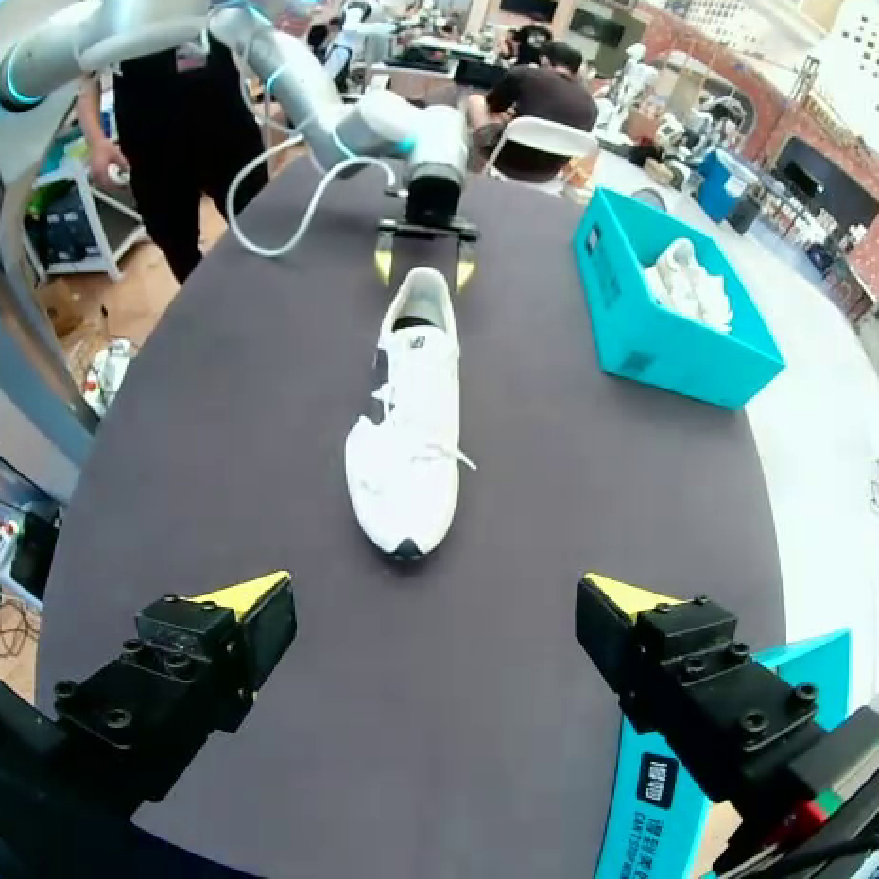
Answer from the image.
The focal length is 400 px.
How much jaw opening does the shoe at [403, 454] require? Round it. Probably around 10 cm.
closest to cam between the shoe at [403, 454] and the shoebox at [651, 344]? The shoe sits closer.
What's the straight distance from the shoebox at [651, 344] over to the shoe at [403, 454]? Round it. ~37 cm
